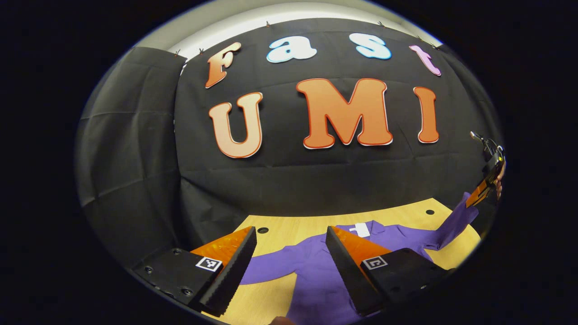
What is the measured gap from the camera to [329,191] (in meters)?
0.66

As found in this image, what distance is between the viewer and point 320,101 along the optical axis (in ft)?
1.69

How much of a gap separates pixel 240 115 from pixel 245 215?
26.13 inches

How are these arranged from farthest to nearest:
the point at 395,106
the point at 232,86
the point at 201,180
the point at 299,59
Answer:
the point at 201,180 → the point at 232,86 → the point at 299,59 → the point at 395,106

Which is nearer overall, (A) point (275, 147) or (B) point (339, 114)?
(B) point (339, 114)

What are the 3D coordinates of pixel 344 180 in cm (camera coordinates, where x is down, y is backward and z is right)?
(7.7, -62.2, 25.5)

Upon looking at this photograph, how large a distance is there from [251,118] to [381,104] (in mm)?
582

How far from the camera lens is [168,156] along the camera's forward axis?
677 millimetres

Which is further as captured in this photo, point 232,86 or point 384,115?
point 232,86

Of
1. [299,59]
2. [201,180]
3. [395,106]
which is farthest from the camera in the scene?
[201,180]

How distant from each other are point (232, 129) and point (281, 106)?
0.926 feet

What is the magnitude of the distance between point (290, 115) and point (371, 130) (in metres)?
0.35

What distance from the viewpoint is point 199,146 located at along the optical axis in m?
0.73

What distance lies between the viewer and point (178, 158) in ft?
2.55

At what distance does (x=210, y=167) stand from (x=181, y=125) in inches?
15.68

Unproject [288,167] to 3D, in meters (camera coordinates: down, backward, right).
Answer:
(0.007, -0.658, 0.001)

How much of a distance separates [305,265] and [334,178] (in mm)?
430

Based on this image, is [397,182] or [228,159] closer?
[397,182]

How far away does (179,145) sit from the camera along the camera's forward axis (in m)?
0.76

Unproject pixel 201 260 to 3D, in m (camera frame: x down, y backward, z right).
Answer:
(0.071, -0.062, -0.058)

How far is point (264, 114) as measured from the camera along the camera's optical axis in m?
0.61

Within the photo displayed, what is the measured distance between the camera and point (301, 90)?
1.717ft

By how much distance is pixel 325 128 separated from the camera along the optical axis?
21.61 inches
